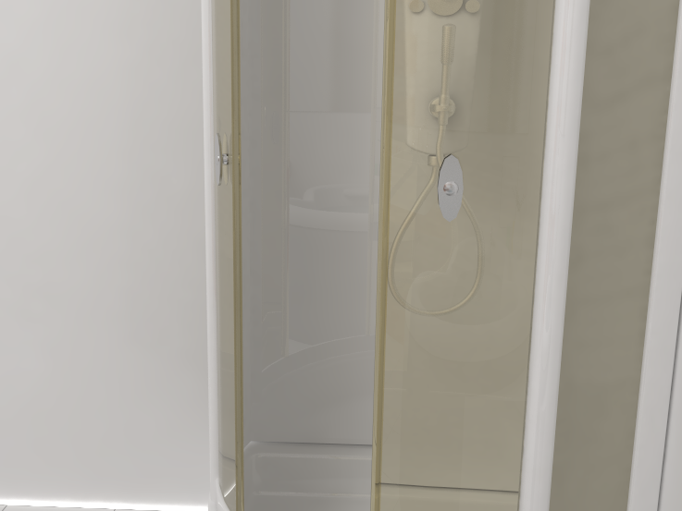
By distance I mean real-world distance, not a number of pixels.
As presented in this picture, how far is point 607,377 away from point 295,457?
3.79 feet

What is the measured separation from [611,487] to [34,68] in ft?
5.77

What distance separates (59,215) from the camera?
2.29 meters

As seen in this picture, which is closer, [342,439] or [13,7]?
[13,7]

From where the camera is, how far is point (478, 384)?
1416mm

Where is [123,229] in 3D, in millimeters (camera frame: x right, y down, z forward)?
(-611, -73, 2296)

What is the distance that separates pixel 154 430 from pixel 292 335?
1.71 ft

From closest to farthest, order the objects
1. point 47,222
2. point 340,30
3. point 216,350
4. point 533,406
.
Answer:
point 533,406 < point 216,350 < point 340,30 < point 47,222

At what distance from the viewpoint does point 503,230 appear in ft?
4.44

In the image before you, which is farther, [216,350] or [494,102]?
[216,350]

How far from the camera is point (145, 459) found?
2448mm

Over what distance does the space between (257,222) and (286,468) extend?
0.71 meters

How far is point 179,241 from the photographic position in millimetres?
2299

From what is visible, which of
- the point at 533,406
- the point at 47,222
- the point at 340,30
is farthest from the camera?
the point at 47,222

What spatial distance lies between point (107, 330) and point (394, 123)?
1335mm

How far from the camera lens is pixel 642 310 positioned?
140 cm

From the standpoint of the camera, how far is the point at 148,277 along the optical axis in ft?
7.63

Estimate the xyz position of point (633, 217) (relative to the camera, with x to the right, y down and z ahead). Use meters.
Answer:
(0.48, -0.06, 1.36)

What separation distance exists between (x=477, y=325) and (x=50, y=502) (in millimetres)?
1687

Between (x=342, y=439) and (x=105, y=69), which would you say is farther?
(x=342, y=439)

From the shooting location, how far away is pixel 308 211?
224cm

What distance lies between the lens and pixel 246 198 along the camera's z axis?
87.6 inches

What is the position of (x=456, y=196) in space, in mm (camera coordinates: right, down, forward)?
(187, -96, 1334)
